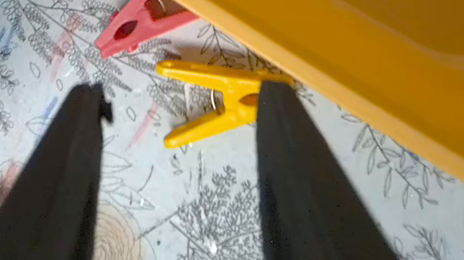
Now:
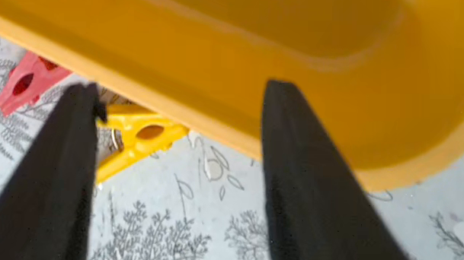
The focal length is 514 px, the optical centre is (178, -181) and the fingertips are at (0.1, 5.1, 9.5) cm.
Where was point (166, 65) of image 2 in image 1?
[289, 28]
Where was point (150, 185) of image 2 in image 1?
[243, 152]
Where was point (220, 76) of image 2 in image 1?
[342, 50]
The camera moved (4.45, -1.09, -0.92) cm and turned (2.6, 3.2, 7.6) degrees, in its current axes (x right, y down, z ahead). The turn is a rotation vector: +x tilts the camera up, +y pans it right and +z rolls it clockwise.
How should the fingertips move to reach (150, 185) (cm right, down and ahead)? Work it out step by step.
Same point in image 1: (243, 152)
Lens distortion: small
Without the rotation = (243, 152) rotated by (-2.6, -3.2, -7.6) degrees = (262, 173)
Shift in x = 262 - 150 = 112 px
Pixels from centre = 262 - 178 = 84 px
Depth = (focal length · move right - pixels from centre · move ahead) / shift = (514 · 4.45 - 84 · (-0.92)) / 112 = (2287.3 - (-77.28)) / 112 = 2364.58 / 112 = 21.1 cm
Right of the camera ≈ -1.1 cm
Down from the camera ≈ 14.0 cm
From the fingertips = (right, down, depth) - fingertips = (-1.1, 14.0, 21.1) - (0.1, 5.1, 9.5) = (-1.2, 8.9, 11.6) cm
If I closed now, would that point be between the fingertips? no
